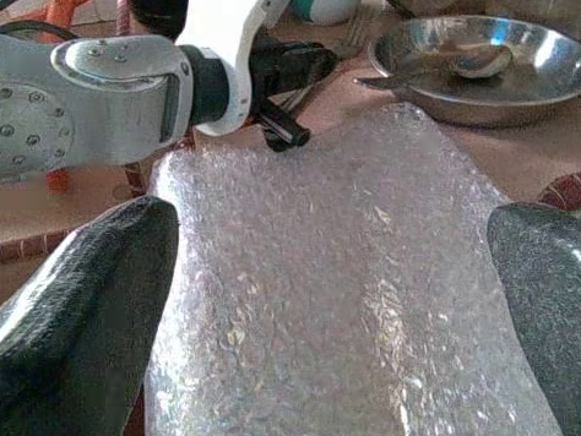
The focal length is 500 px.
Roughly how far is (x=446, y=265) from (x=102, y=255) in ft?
0.590

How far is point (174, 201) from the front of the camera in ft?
0.923

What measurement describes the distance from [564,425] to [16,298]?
3.17 inches

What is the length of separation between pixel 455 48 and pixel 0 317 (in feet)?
1.374

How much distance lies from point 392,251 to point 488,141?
139mm

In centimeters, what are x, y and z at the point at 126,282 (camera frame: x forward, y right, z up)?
(7.4, -2.4, -0.9)

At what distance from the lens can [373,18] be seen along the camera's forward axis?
507 millimetres

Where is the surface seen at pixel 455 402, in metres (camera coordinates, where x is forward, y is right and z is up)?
(0.176, 0.058, -0.065)

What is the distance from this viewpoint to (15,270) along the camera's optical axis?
0.438 metres

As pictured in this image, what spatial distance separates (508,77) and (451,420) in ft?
0.989

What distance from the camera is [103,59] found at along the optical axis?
0.762ft

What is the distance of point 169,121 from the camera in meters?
0.262

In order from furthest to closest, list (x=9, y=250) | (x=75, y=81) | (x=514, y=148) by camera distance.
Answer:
1. (x=9, y=250)
2. (x=514, y=148)
3. (x=75, y=81)

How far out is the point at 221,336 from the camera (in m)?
0.211

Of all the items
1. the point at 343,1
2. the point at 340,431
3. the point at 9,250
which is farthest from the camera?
the point at 343,1

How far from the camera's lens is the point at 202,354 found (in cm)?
20.7

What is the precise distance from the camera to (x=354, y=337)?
0.200 metres

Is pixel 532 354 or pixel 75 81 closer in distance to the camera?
pixel 532 354

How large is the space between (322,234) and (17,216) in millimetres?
342

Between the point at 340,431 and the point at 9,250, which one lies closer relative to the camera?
the point at 340,431

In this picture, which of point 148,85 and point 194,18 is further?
point 194,18

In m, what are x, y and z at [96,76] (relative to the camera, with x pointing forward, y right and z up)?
(0.225, -0.090, 0.066)

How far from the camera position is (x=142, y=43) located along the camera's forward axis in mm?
250
